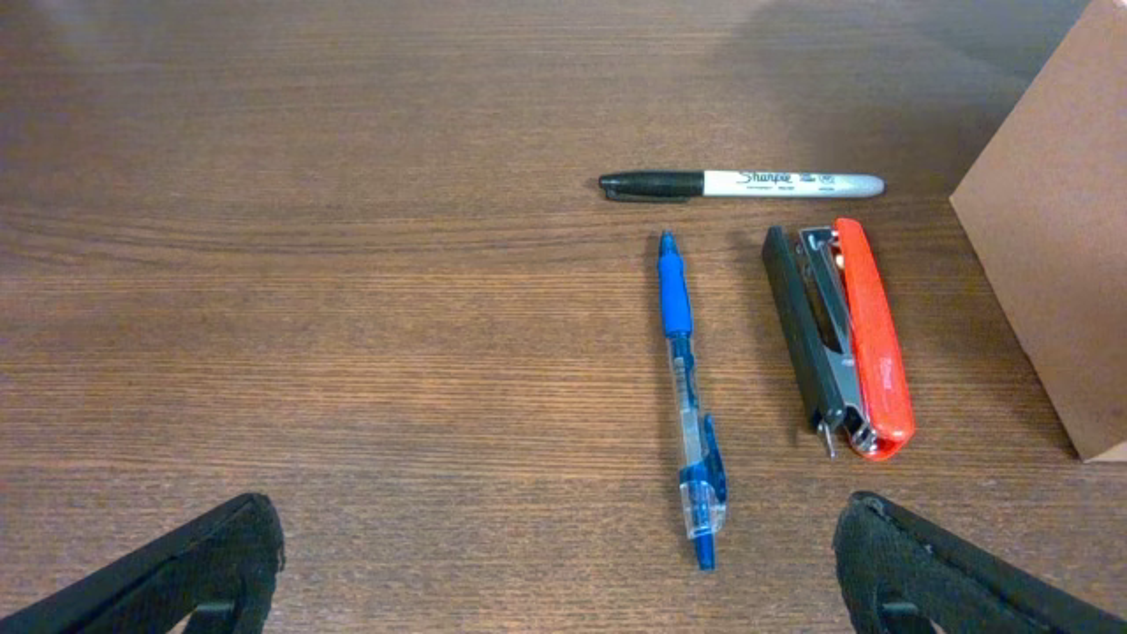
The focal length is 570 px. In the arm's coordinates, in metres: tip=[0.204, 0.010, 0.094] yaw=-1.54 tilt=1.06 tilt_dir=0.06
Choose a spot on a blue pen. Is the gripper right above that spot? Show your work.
Blue pen: at (701, 467)
Spot straight below the gripper: (577, 613)
Offset right in the picture ≈ 0.044 m
Offset up in the picture ≈ 0.045 m
Picture right, in the arm's axes = (cos(yaw), sin(yaw)) = (cos(-1.54), sin(-1.54)) = (0.031, -1.000)
Picture up, in the arm's axes = (-sin(yaw), cos(yaw)) = (1.000, 0.031)
Move = offset right × picture right + offset up × picture up = 0.044 × (0.031, -1.000) + 0.045 × (1.000, 0.031) = (0.046, -0.043) m
Target = tip + move = (0.204, 0.010) + (0.046, -0.043) = (0.250, -0.033) m
Distance to move = √(0.046² + (-0.043)²) = 0.063 m
Lined up (within 0.02 m)? 0.063 ≥ 0.02, so no
